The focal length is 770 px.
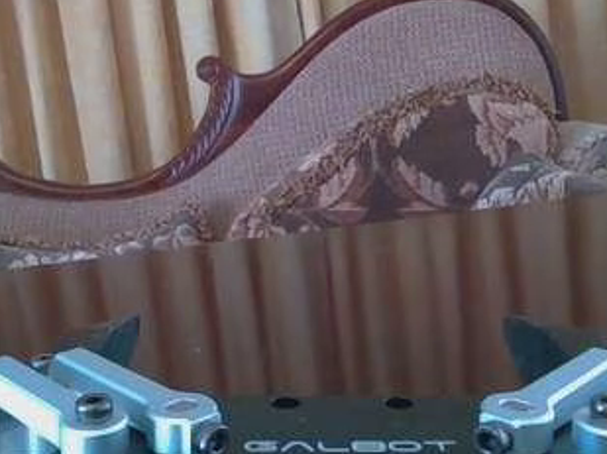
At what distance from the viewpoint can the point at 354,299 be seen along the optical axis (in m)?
0.464

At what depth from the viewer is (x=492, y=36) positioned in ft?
5.656

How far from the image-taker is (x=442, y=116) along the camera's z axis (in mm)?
1511

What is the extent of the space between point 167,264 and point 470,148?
1037mm

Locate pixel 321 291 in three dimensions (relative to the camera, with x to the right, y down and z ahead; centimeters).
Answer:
(1.1, 3.9, 48.2)

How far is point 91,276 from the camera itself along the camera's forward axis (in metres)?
0.566

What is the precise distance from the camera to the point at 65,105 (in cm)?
229.0

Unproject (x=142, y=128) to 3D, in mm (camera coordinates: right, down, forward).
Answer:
(-487, -299, 2301)

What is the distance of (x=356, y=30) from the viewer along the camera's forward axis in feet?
5.721

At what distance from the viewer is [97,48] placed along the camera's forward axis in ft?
7.281

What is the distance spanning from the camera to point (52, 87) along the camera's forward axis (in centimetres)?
226.1

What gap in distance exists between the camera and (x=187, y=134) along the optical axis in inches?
90.06

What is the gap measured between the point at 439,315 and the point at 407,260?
0.325ft

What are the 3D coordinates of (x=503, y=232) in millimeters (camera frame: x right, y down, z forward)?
(142, 3, 551)
